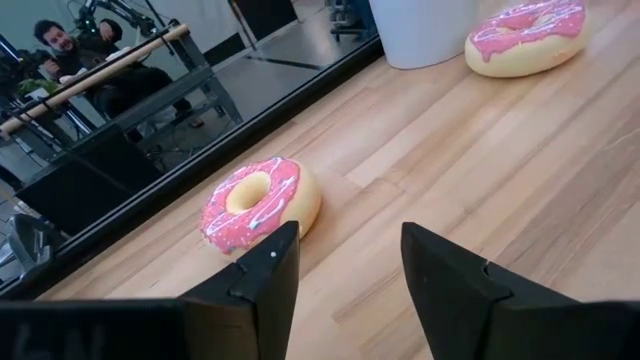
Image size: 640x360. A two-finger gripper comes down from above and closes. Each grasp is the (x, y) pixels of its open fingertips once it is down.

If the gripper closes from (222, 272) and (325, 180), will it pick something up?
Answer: Yes

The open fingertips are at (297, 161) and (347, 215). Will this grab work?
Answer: No

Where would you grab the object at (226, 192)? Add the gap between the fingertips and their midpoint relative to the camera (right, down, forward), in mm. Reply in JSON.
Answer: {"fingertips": [[211, 254], [319, 178]], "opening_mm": 90, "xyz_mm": [-38, 22, 223]}

